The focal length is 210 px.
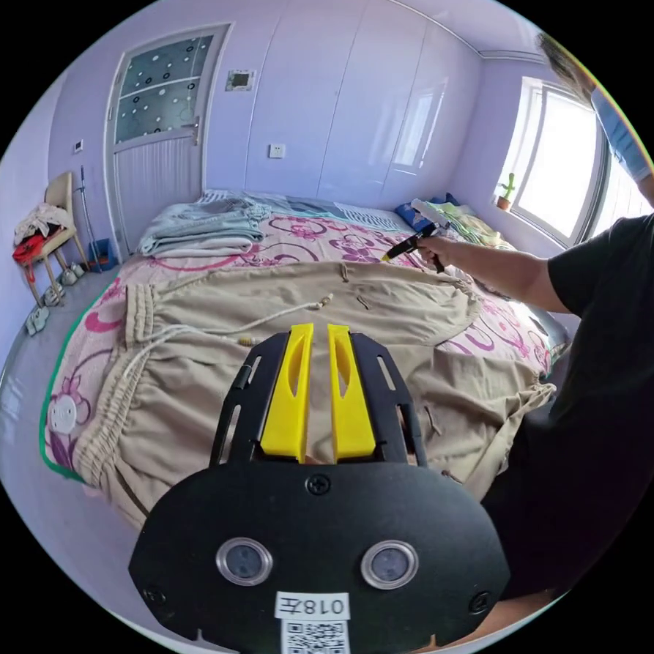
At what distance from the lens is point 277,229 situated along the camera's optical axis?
83.5 cm

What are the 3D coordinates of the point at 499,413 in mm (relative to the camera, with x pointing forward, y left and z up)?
(355, -401, -201)

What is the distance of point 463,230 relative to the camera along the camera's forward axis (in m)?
1.218

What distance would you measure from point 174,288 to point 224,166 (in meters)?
1.520

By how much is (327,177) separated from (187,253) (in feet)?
4.885

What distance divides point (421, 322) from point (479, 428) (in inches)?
11.99

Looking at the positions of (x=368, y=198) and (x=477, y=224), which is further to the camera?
(x=368, y=198)

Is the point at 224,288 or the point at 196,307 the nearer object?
the point at 196,307

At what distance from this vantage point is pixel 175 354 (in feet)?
0.881

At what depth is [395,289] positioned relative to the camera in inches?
25.58

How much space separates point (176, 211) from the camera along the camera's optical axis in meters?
0.583

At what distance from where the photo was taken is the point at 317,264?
0.635 m

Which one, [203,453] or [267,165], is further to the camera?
[267,165]

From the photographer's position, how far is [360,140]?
1.295 m

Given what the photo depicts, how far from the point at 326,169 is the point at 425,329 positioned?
5.364 ft

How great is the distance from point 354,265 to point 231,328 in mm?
489

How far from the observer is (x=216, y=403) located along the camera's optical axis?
0.239 meters

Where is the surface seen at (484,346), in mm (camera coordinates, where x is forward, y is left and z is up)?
(533, -492, -62)

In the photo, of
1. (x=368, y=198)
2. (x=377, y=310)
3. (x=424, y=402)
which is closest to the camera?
(x=424, y=402)

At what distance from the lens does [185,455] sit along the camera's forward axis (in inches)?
7.54

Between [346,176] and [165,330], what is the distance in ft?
6.073

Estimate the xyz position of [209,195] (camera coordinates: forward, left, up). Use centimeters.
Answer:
(112.2, 81.5, 92.0)

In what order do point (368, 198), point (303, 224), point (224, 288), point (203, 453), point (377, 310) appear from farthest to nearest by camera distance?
point (368, 198)
point (303, 224)
point (377, 310)
point (224, 288)
point (203, 453)
